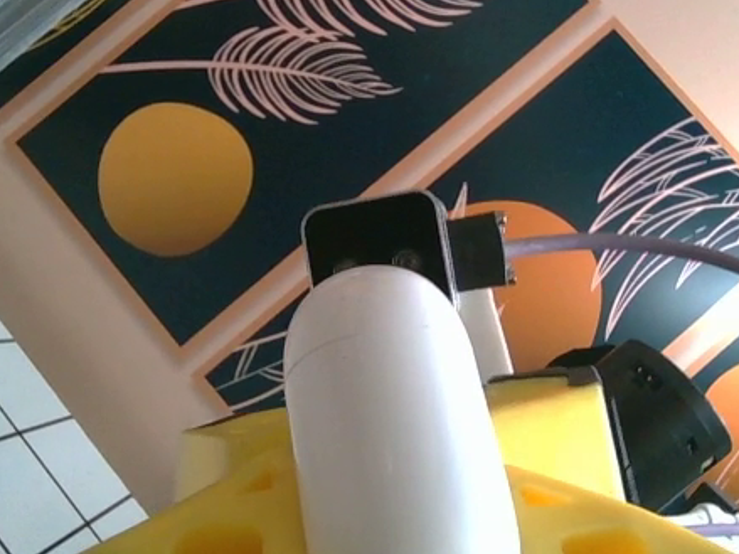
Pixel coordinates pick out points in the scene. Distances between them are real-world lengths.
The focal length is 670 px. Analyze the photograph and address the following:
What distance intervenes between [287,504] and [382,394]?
0.018 metres

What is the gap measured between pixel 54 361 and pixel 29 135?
0.857 feet

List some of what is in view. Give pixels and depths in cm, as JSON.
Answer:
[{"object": "case", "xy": [394, 436], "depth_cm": 6.6}]

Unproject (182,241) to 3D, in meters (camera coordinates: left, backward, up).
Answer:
(0.211, -0.760, 0.040)

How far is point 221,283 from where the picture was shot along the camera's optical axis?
0.756 meters

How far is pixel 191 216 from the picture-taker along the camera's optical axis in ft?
2.494

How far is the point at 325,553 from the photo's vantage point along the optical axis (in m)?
0.064

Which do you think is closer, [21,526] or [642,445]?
[642,445]

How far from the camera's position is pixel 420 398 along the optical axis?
6.8 centimetres

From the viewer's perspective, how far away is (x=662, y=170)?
2.392ft

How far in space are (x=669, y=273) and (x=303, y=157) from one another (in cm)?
42.9

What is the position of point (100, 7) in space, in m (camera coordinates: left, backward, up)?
(0.314, -0.773, 0.315)

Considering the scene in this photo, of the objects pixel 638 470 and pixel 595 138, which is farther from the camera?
pixel 595 138

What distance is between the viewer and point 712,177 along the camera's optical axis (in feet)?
2.378

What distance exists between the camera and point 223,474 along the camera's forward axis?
0.371 feet

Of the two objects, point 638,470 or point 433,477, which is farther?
point 638,470

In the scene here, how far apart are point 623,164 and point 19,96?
0.698 m

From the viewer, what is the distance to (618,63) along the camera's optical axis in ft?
2.412
